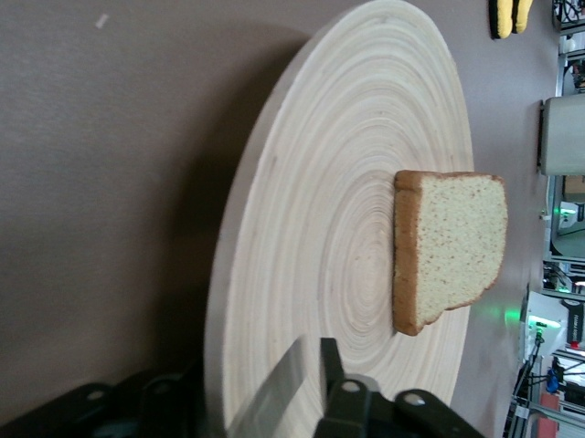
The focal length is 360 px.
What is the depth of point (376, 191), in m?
0.223
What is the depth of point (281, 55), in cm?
17.0
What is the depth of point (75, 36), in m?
0.101
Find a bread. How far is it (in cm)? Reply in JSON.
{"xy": [450, 214], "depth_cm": 26.1}
